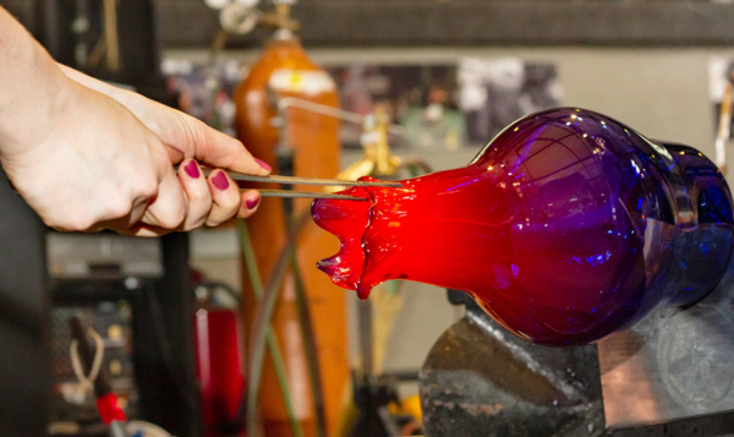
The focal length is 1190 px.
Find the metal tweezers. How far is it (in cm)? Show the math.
Pixel: (308, 183)
Edges: (226, 173), (400, 187)
Size in pixels = sqrt((400 - 226)**2 + (187 - 173)**2) = 175 px
Real size ~ 14.0 cm
Distance = focal length * real size / size in pixels = 1190 * 14.0 / 175 = 95.2 cm
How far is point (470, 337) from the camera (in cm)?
120.5
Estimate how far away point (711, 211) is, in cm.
107.9
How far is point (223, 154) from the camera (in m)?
1.078
